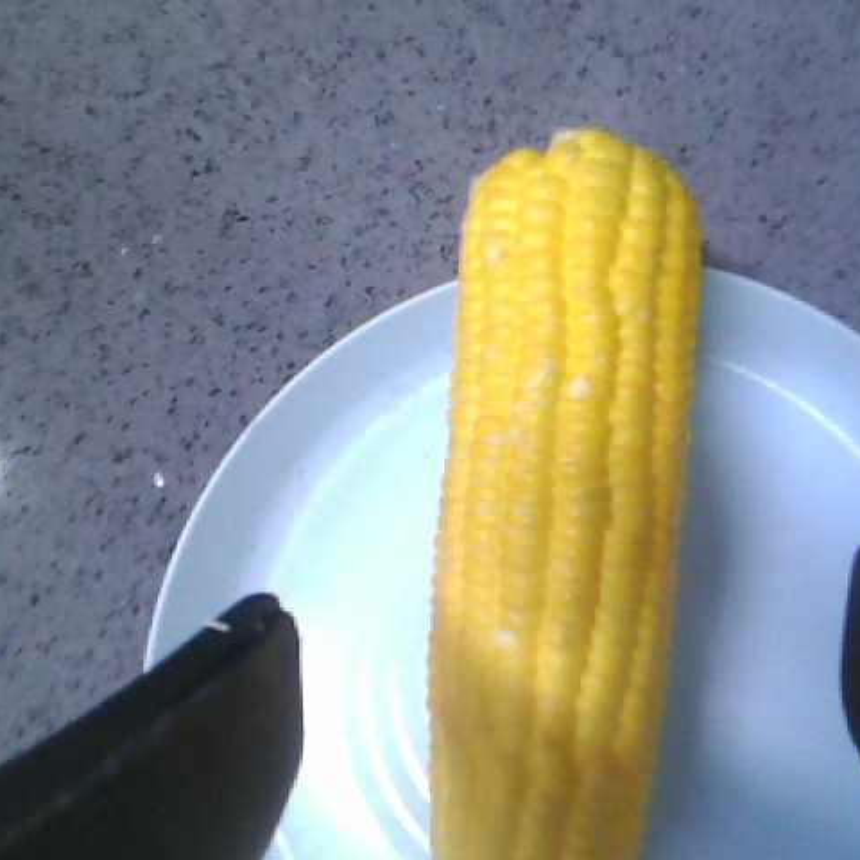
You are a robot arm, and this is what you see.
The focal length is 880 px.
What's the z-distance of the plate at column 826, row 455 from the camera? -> 20.1 cm
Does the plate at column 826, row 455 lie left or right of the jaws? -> right
